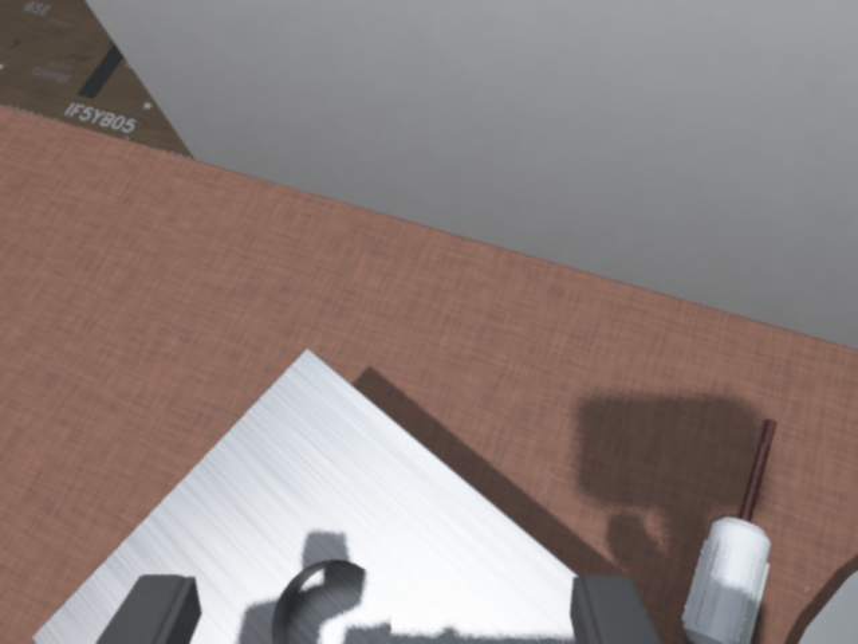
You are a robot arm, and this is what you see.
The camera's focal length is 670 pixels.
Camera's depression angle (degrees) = 65°
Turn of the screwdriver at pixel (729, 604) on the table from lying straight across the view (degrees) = 66°
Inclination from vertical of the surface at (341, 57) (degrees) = 0°
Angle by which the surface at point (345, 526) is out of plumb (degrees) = 90°
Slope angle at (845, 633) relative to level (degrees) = 14°
